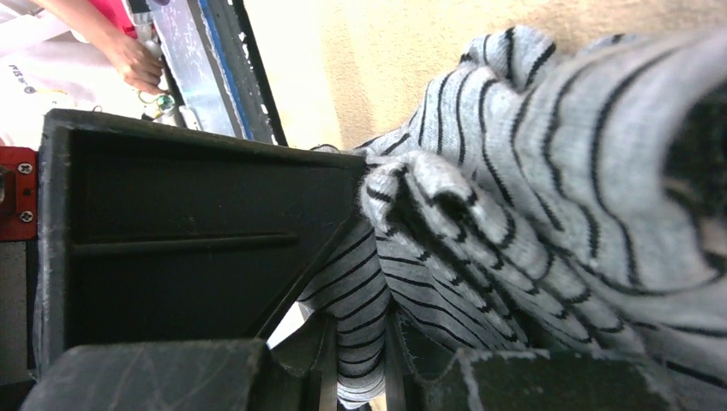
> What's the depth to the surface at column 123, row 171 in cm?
Roughly 7.1 cm
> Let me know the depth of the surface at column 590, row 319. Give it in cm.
Roughly 6.0 cm
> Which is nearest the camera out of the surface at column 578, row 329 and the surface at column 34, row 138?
The surface at column 578, row 329
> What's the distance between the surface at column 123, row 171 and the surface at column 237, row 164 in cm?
Roughly 2.4 cm
